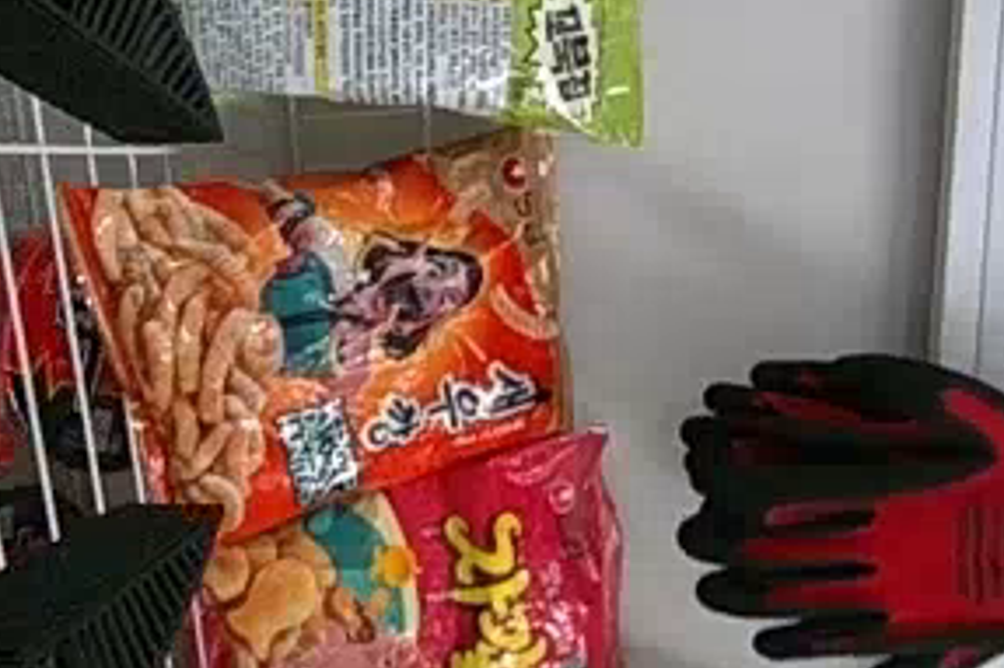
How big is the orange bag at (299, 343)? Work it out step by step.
Physical size: about 20.0 cm
Edge pixels: (116, 366), (554, 312)
Apparent size = sqrt((554 - 116)^2 + (366 - 312)^2) = 441 px
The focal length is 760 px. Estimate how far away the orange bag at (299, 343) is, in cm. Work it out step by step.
Depth = focal length * physical size / apparent size = 760 * 20.0 / 441 = 34.5 cm
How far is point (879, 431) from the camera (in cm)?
30.5
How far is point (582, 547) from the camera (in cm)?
40.6
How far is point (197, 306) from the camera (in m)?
0.311
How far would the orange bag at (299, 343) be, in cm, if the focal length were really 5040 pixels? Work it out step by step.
Depth = focal length * physical size / apparent size = 5040 * 20.0 / 441 = 228.6 cm
